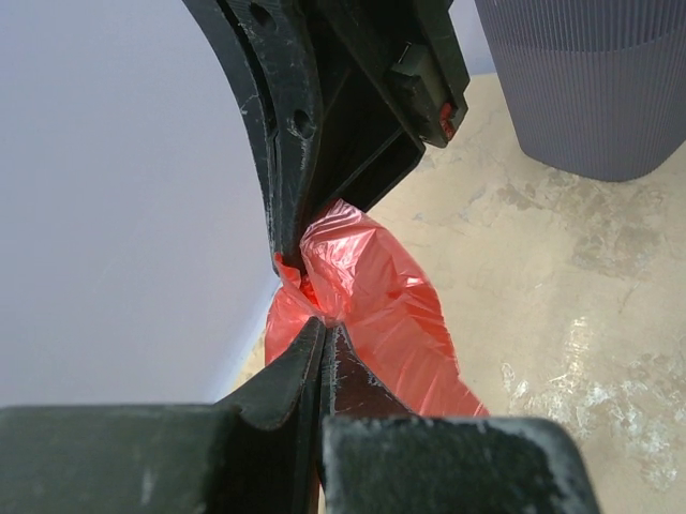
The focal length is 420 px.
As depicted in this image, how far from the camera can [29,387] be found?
1.518 ft

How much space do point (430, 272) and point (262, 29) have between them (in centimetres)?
50.0

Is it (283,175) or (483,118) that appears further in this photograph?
(483,118)

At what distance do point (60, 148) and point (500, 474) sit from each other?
1.823ft

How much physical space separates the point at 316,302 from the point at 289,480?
108 millimetres

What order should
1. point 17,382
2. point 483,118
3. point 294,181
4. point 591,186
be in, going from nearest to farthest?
1. point 294,181
2. point 17,382
3. point 591,186
4. point 483,118

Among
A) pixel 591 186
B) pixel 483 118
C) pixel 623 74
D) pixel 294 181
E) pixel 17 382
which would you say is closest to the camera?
pixel 294 181

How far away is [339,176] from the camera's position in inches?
6.39

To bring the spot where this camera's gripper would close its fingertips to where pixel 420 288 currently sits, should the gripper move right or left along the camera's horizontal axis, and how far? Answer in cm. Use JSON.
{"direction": "right", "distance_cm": 3.8}

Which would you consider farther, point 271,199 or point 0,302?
point 0,302

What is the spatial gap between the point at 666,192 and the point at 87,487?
621mm

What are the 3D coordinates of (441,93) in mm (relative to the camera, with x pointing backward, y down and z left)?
(-146, -58, -32)

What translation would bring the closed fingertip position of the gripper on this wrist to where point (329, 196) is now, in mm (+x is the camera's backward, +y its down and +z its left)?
(-14, -49, 0)

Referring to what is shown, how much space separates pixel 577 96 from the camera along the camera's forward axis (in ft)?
1.510

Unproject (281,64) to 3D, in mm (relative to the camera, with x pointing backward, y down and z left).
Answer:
(-117, -55, 19)

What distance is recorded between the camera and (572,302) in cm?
47.5

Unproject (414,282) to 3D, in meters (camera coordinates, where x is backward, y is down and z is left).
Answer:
(-0.174, 0.009, -0.027)

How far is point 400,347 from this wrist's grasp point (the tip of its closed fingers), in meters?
0.036

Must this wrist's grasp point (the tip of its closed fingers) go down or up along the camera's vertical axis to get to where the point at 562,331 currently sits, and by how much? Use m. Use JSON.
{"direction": "down", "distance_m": 0.055}

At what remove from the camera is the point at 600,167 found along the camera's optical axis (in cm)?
52.4

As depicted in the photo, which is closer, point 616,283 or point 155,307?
point 616,283

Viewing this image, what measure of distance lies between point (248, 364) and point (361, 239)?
53.8 centimetres

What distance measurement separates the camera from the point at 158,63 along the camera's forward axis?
1.719ft

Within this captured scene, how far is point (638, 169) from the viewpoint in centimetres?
51.0

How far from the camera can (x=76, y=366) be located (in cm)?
49.8

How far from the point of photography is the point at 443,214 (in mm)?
632

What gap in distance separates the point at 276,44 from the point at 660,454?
0.457m
